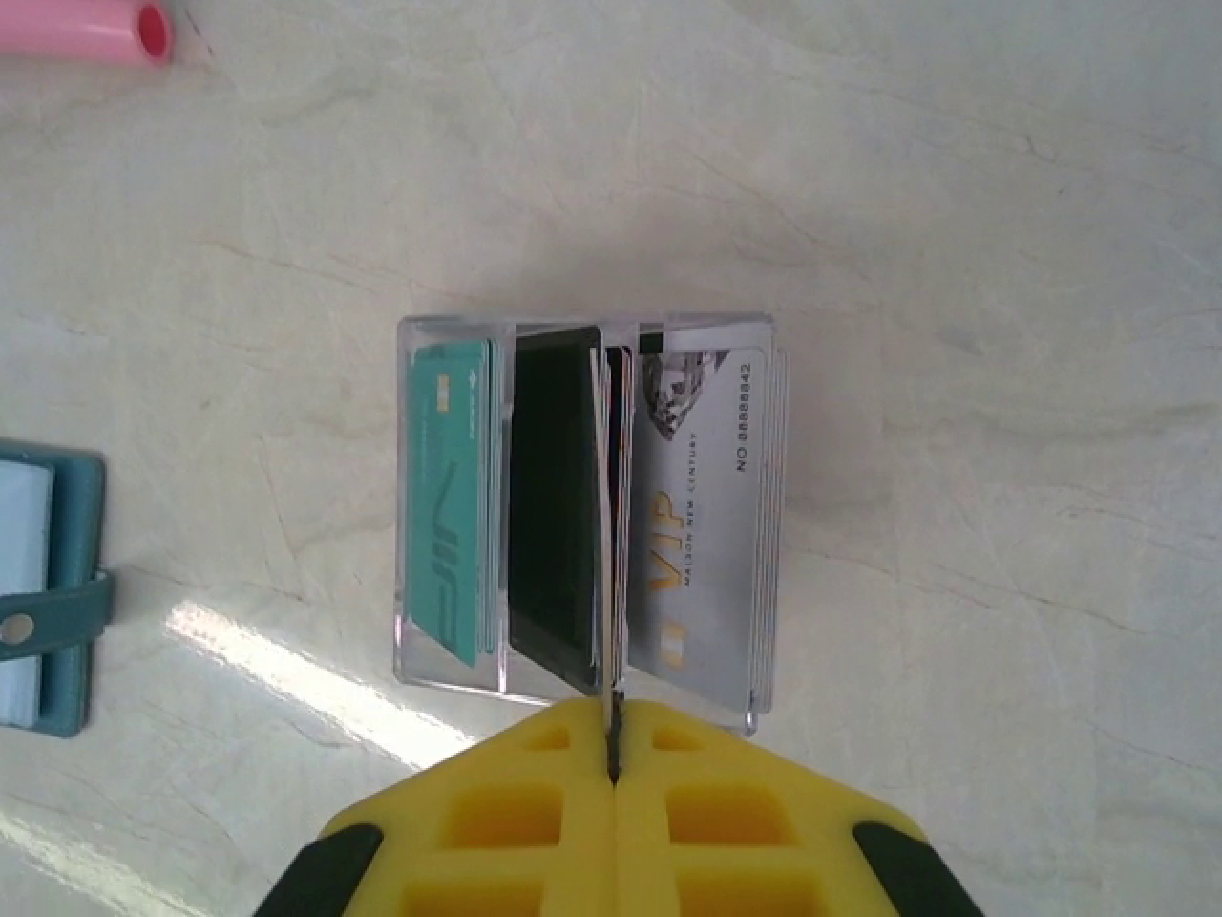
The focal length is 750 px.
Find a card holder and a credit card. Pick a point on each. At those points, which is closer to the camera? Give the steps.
Card holder: pixel (58, 621), depth ≈ 24.7 cm
Credit card: pixel (447, 377), depth ≈ 21.6 cm
Comparison: 21.6 < 24.7
Closer: credit card
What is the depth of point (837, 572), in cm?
23.7
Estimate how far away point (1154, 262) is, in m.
0.219
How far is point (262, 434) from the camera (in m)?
0.261
